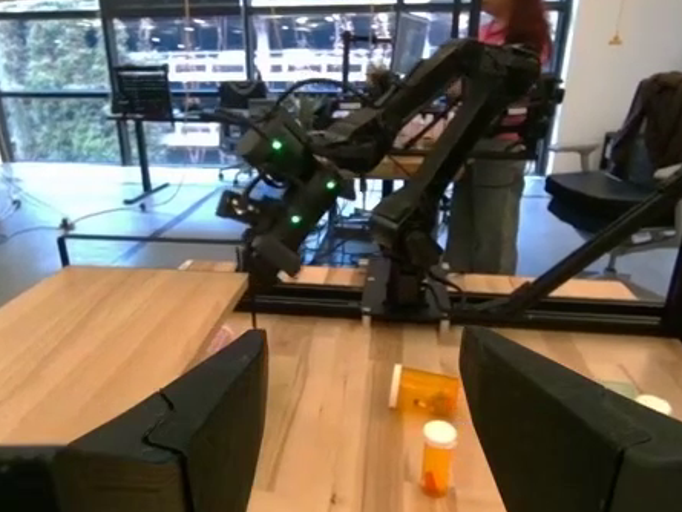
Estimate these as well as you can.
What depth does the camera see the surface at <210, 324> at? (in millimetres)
The camera is 394 mm from the surface at <210, 324>.
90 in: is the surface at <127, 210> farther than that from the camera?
Yes.
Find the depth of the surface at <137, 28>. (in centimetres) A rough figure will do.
Approximately 412 cm.
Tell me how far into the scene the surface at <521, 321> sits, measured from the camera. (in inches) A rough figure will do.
About 28 in from the camera.
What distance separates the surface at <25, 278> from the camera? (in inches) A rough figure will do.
The surface at <25, 278> sits about 108 in away.
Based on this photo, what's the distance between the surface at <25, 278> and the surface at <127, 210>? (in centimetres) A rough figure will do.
roughly 125 cm
